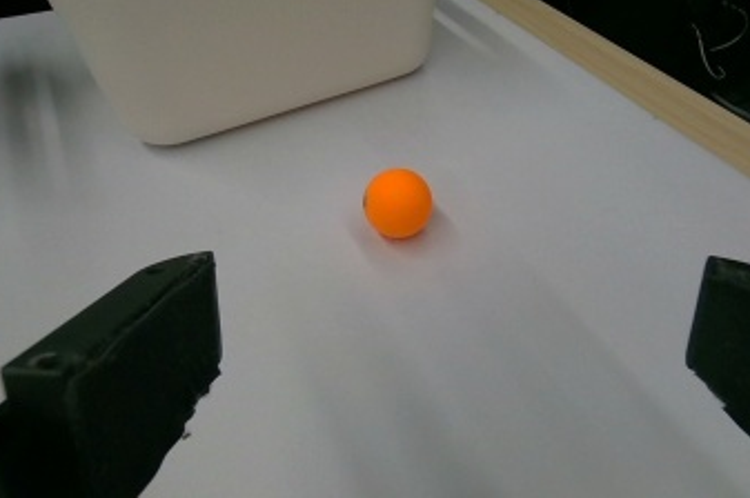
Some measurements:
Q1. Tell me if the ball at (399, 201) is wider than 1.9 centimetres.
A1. Yes.

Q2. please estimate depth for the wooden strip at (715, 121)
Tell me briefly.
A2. Roughly 39.2 centimetres from the viewpoint.

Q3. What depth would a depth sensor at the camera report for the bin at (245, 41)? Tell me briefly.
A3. Somewhere near 30.6 centimetres.

